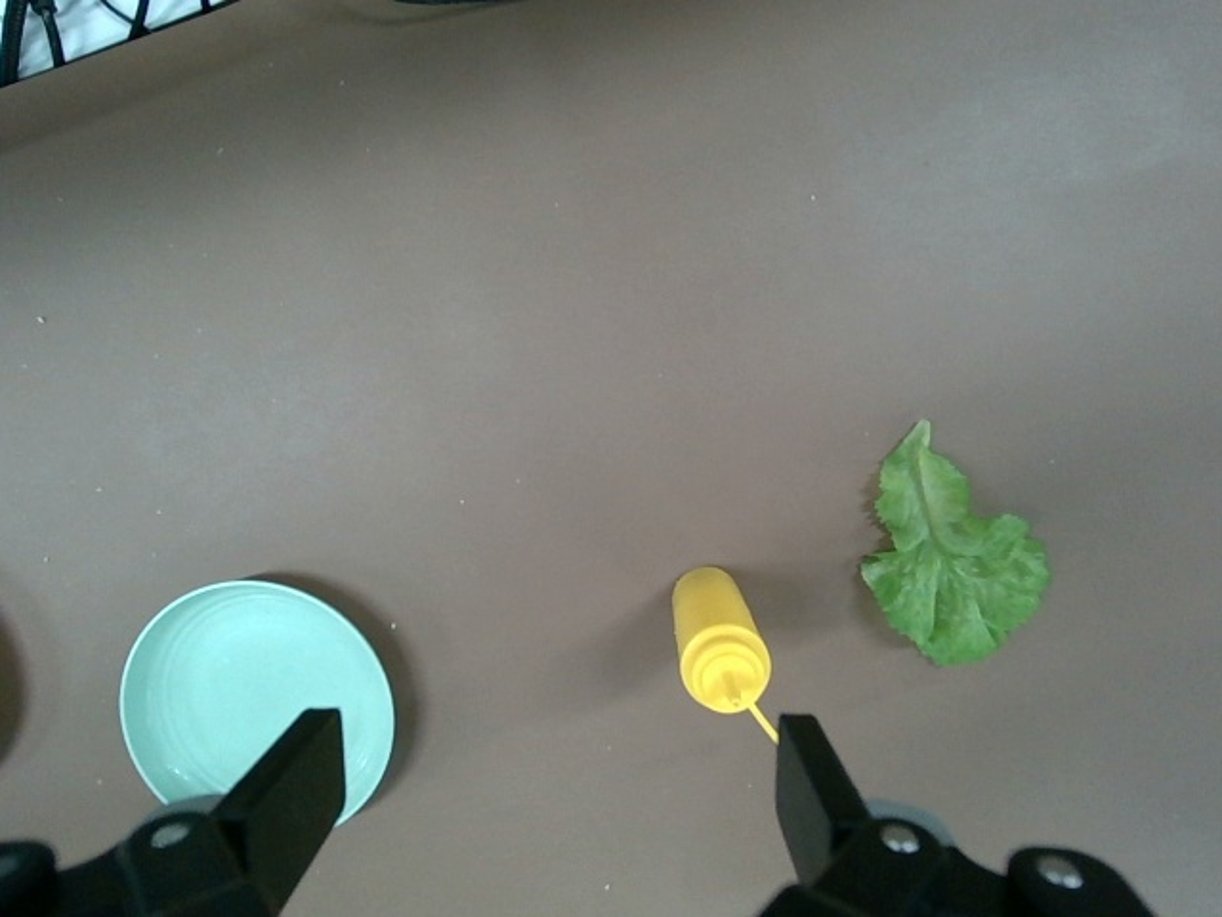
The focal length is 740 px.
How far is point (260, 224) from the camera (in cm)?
50.6
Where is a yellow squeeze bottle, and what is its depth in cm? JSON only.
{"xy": [722, 654], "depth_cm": 38.1}
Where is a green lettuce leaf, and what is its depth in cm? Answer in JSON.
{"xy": [961, 581], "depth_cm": 50.9}
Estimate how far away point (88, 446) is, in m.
0.529
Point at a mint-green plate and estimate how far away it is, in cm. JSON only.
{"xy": [222, 669], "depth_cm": 53.6}
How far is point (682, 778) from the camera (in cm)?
54.3
